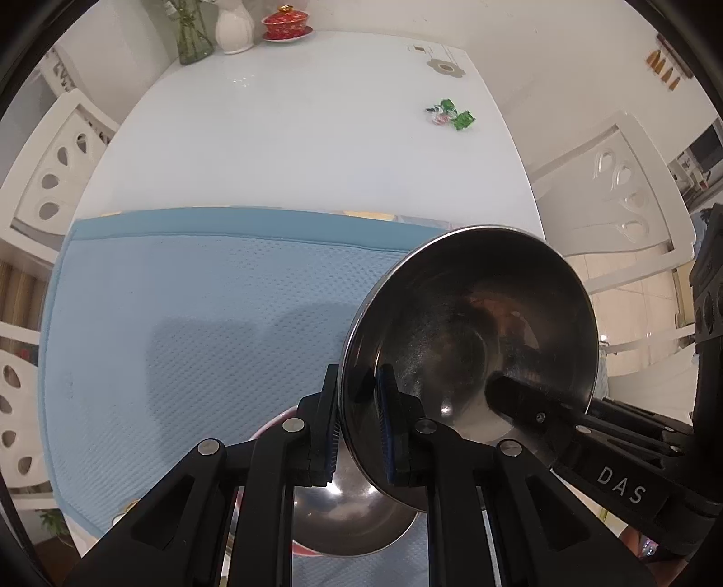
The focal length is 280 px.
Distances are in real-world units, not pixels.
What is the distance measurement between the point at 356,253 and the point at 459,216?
0.443 feet

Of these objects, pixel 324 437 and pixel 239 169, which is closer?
pixel 324 437

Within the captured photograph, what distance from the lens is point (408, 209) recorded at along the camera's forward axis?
293 millimetres

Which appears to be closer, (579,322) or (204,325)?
(579,322)

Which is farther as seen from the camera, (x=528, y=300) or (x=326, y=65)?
(x=326, y=65)

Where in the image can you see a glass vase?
(194,32)

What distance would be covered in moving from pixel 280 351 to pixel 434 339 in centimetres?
14.6

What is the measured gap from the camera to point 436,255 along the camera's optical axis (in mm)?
114

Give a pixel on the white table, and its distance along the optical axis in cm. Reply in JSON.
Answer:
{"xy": [294, 135], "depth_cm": 31.5}

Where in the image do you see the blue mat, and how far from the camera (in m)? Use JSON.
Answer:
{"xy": [180, 316], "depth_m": 0.241}

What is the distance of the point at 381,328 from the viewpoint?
0.428 feet

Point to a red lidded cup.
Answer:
(285, 22)

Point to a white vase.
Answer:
(234, 27)

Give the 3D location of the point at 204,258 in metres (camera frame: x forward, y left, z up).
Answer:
(0.258, 0.160, 0.046)

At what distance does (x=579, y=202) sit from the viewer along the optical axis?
37.1 centimetres

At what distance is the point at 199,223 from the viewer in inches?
10.52

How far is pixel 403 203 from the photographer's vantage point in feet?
0.967

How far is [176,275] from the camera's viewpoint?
0.252 meters

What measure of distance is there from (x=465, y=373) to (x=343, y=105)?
390mm

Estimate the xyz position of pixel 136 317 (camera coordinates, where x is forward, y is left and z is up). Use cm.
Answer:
(23.8, 24.6, -1.7)

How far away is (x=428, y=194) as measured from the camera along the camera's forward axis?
302 mm

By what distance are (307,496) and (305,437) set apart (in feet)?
0.600
